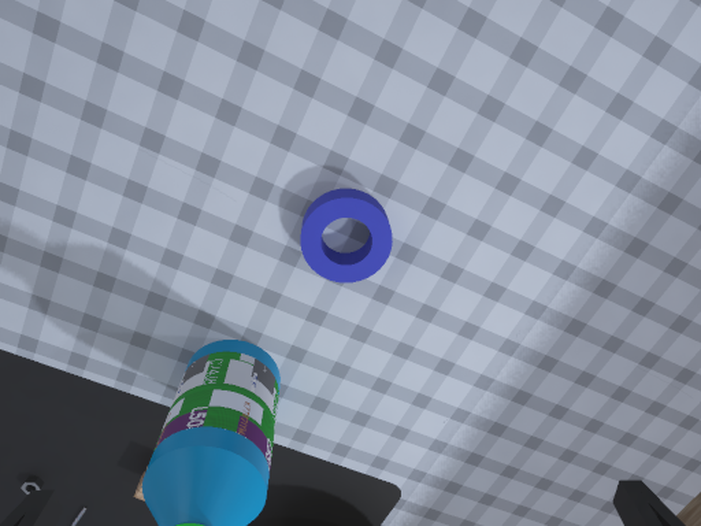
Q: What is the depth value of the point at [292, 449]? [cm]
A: 42.7 cm.
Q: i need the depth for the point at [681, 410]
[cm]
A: 42.6 cm.
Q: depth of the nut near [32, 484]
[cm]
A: 42.2 cm.
